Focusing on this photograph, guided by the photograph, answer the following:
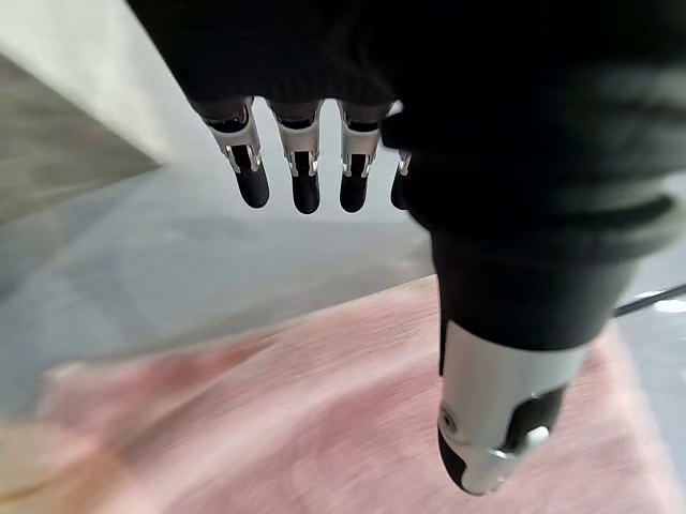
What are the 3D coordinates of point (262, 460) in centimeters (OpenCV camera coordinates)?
(-5.5, 11.7, 21.4)

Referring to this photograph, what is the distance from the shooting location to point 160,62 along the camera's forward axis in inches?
10.94

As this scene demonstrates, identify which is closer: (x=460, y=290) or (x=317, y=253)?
(x=460, y=290)

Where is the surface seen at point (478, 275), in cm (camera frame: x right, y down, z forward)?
(2.5, 0.0, 6.5)

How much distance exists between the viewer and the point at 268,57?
65mm

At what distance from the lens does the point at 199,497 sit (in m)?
0.21

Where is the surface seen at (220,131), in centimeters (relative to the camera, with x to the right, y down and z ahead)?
(-5.1, -5.7, 13.3)

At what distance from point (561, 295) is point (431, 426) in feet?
0.57

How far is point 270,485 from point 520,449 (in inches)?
6.75

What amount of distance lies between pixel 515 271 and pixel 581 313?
0.02 meters

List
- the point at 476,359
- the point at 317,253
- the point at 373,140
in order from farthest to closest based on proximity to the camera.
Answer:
1. the point at 317,253
2. the point at 373,140
3. the point at 476,359

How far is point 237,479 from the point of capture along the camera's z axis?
8.26 inches

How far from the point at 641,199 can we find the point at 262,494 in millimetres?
233

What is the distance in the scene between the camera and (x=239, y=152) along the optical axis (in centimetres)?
15.3

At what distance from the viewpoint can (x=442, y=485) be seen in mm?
201

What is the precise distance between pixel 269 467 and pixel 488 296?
7.94 inches

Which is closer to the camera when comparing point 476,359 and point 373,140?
point 476,359

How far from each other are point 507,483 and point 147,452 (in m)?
0.22

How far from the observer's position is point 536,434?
89 millimetres

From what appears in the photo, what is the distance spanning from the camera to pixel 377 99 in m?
0.07

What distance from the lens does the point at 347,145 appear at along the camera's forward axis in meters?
0.17

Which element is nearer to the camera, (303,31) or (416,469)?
(303,31)

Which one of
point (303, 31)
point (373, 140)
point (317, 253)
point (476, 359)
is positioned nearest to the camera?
point (303, 31)
